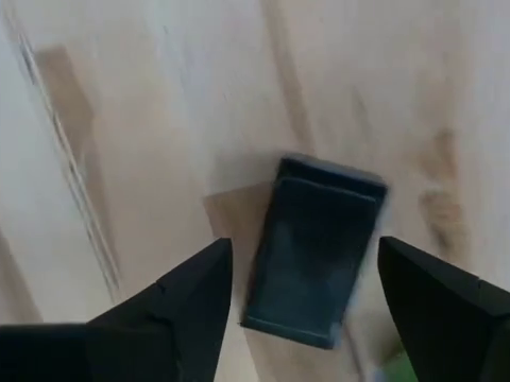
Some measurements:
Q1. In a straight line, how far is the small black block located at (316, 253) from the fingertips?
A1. around 2 mm

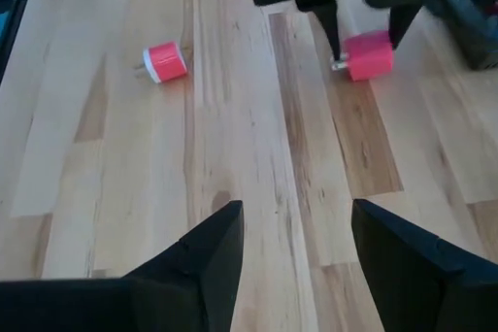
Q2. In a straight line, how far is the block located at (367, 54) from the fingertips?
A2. around 220 mm

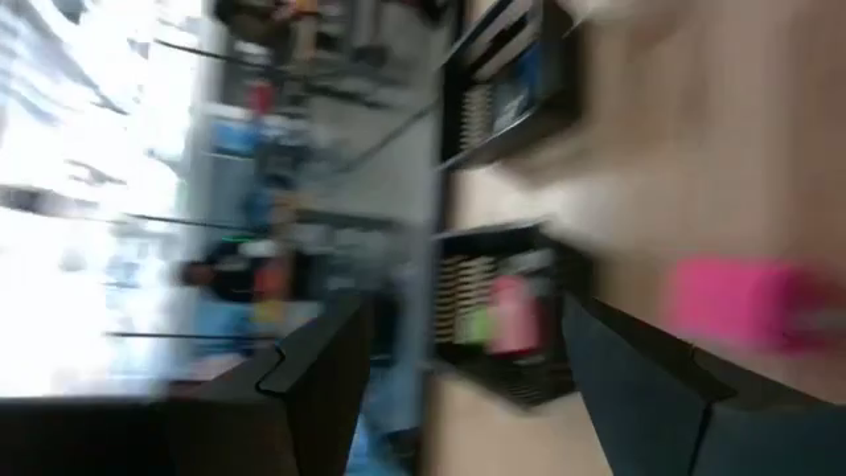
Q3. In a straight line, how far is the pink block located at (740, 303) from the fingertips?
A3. around 119 mm

